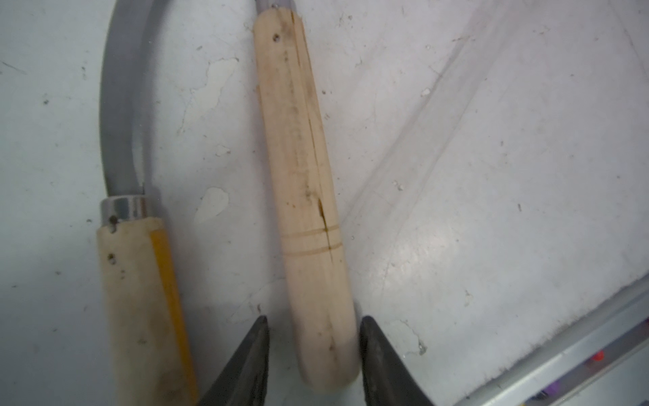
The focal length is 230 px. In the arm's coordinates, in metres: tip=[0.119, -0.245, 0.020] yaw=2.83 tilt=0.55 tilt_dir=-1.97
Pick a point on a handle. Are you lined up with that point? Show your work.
Handle: at (152, 357)
Spot straight below the gripper: (319, 329)
Gap right in the image ≈ -0.059 m
Gap up in the image ≈ -0.002 m
Image right, in the arm's axes = (cos(yaw), sin(yaw)) = (cos(2.83), sin(2.83)) = (-0.952, 0.307)
Image up, in the arm's axes = (-sin(yaw), cos(yaw)) = (-0.307, -0.952)
Move = gap right * image right + gap up * image up = -0.059 * (-0.952, 0.307) + (-0.002) * (-0.307, -0.952) = (0.057, -0.016) m
Goal = tip + move = (0.119, -0.245) + (0.057, -0.016) = (0.176, -0.261) m
Length of the move = sqrt(0.057^2 + (-0.016)^2) = 0.059 m
Lined up (within 0.02 m)? 0.059 >= 0.02, so no
